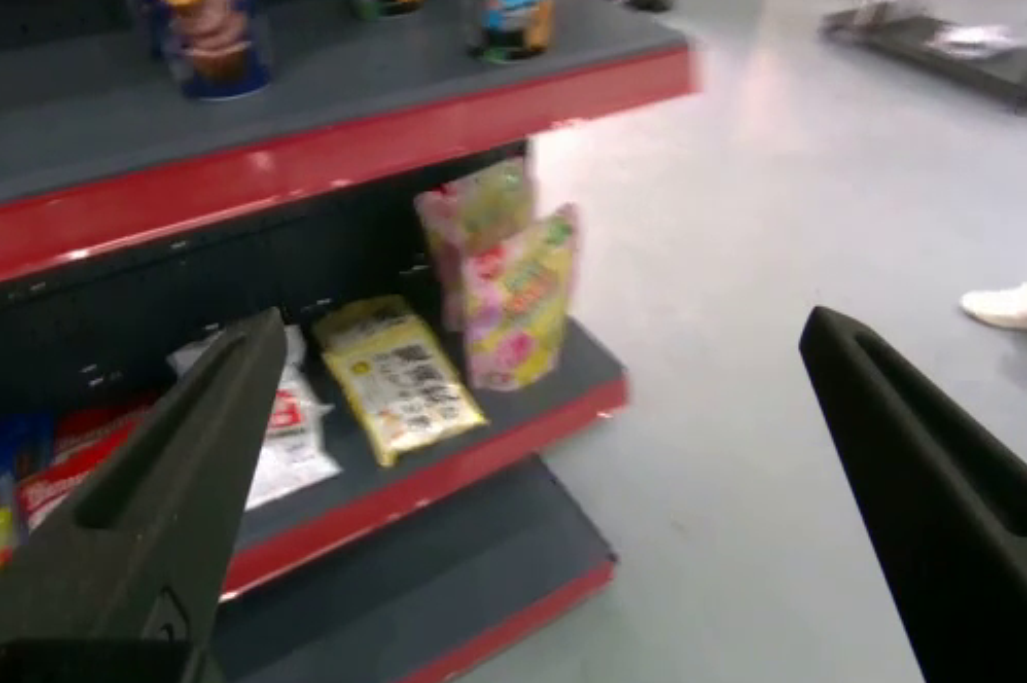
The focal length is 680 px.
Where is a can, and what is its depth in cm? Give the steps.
Position in the image: (217, 46)
Edge pixels: (165, 46), (261, 32)
Size in pixels = sqrt((261 - 165)^2 + (46 - 32)^2) = 97 px
Real size: about 6.3 cm
Distance from the camera = focal length * real size / size in pixels = 680 * 6.3 / 97 = 44.2 cm
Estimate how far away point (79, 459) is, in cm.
73.8
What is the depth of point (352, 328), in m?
0.887
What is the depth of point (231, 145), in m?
0.419
